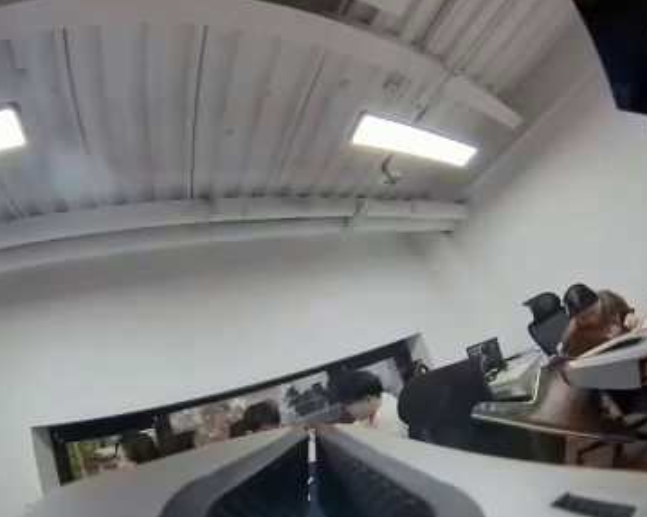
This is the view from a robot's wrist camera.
**Of pixel column 523, row 299 and pixel column 247, row 209, which sits deeper in the scene?**
Pixel column 523, row 299.

**Please report the distance between the lens and pixel column 222, row 260. No need to be exact.**
Approx. 2.3 m.

**Answer this for the image: pixel column 280, row 332 closer to the camera than pixel column 474, row 166?**
Yes.

**Find the depth of pixel column 60, row 325. No need to be exact.**
Approx. 1.5 m.

